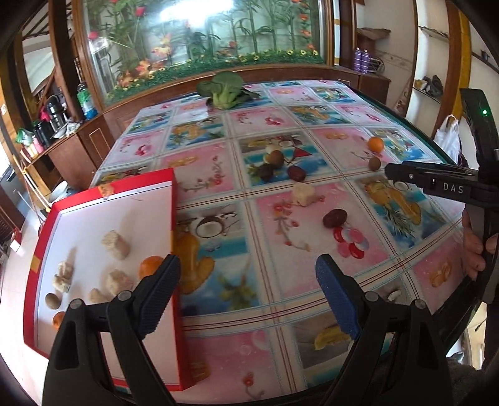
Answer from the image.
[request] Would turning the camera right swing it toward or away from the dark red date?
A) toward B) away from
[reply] A
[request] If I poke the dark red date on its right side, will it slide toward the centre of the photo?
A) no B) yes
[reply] B
